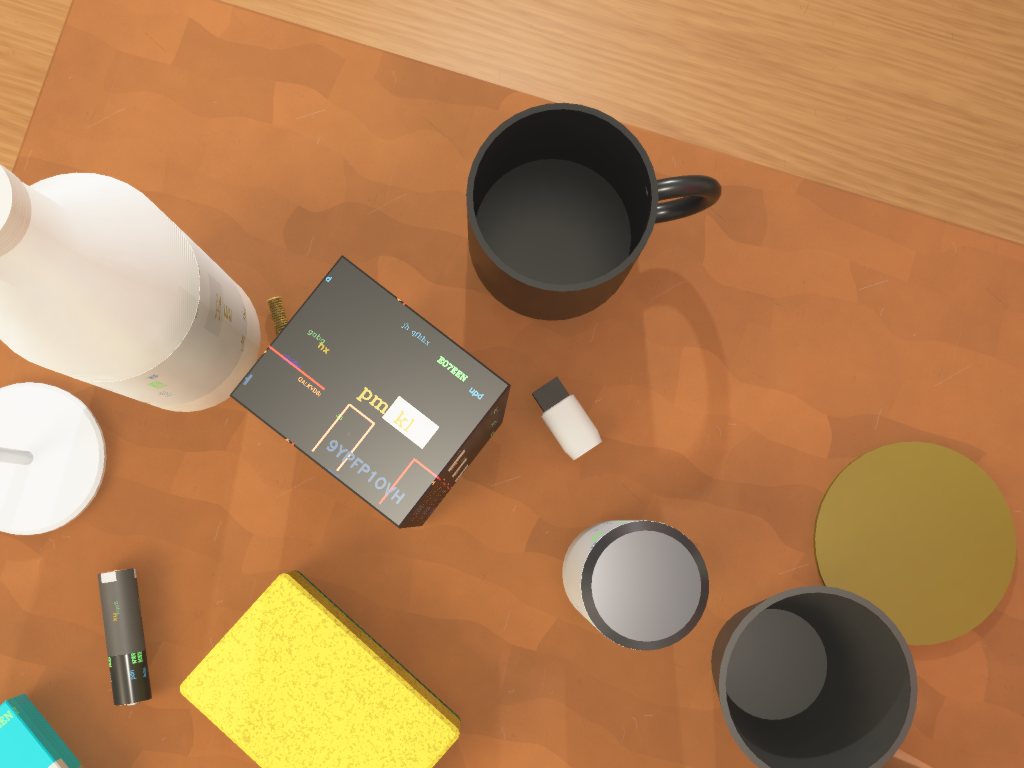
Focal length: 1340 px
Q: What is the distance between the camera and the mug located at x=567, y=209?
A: 27.4 in, roughly.
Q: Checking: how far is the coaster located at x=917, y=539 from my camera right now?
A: It's roughly 26.9 in from the lens.
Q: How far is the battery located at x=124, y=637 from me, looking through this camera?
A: The camera is 25.8 in from the battery located at x=124, y=637.
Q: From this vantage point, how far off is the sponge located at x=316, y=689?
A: That's 24.9 in.
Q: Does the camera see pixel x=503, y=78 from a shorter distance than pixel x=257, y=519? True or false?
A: false
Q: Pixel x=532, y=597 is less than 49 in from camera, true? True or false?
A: true
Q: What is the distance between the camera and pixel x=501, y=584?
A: It's about 26.8 in away.
